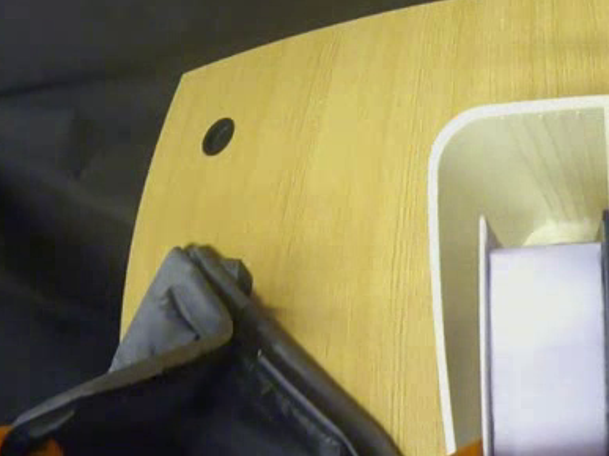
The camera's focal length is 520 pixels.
<question>I need to know if the point at (531, 371) is closer than 20 cm to the camera. Yes or no?</question>
<answer>yes</answer>
<question>farther from camera: the point at (431, 175) or the point at (458, 10)?</question>
<answer>point at (458, 10)</answer>
<question>how much further back is the point at (262, 294) compared to the point at (538, 395)
(in cm)</question>
<answer>43.1</answer>
<question>What's the range from the camera to the point at (392, 403) (cm)?</question>
<answer>41.3</answer>
<question>Give the depth of the point at (449, 219) relative to the camera. (in cm)</question>
<answer>24.5</answer>
